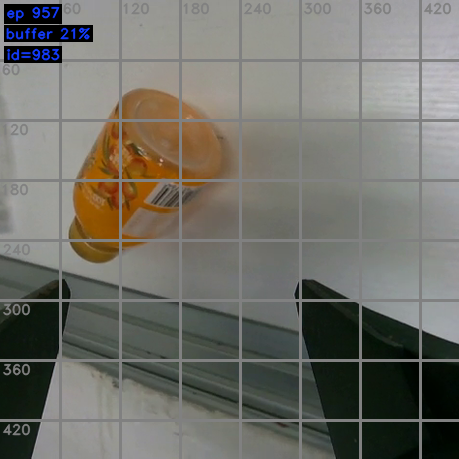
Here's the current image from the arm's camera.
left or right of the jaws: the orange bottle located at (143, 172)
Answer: left
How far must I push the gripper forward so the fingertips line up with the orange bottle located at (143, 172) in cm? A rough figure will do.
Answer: 6
